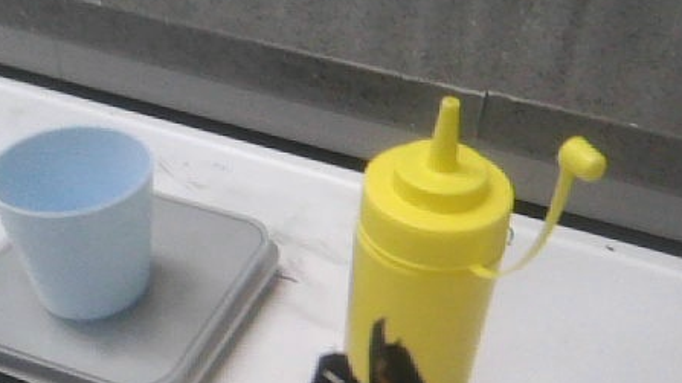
Query: If this image were displayed mirrored, would the cup show up on the right or left half?
Result: right
Query: If I drag the cup straight toward the bottle located at (437, 205), which way does it move in the image, right or left?
Result: right
